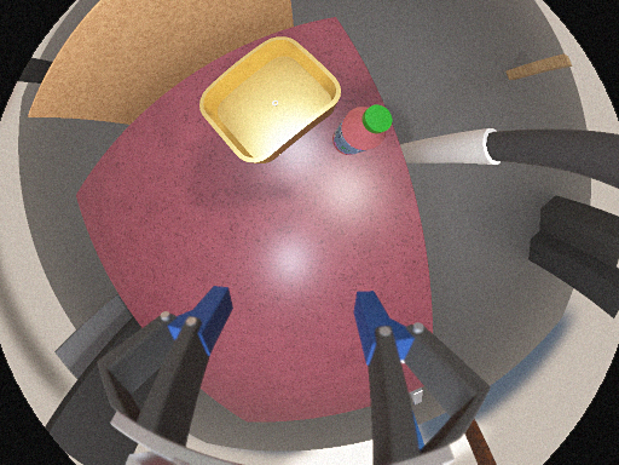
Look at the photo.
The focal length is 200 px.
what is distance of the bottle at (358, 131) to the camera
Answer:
21.1 centimeters, roughly.
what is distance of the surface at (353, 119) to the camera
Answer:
21.0 centimeters, roughly.
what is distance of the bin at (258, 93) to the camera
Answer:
30.9 centimeters, roughly.
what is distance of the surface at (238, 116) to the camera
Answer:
32.1 centimeters, roughly.
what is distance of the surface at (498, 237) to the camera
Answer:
105.5 centimeters, roughly.
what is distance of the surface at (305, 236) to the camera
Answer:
39.4 centimeters, roughly.
